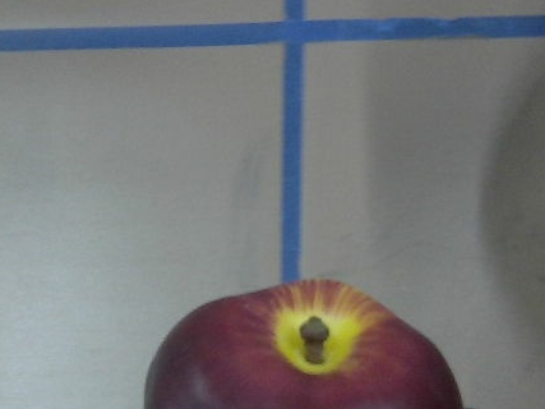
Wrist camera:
Judging by eye, point x=483, y=223 is 29.6 centimetres from the camera.
From the lens, point x=337, y=70 is about 28.1 centimetres away.
The distance separating point x=337, y=70 and point x=253, y=184 is roughly 6.7 centimetres.
Looking through the camera, point x=319, y=148 is about 28.7 centimetres away.
From the viewpoint of this photo, point x=446, y=192 is 29.2 centimetres away.
The distance from the camera to point x=490, y=128 comes out to 28.8 centimetres.
Along the camera's viewing axis, point x=539, y=1 is 28.0 centimetres out.
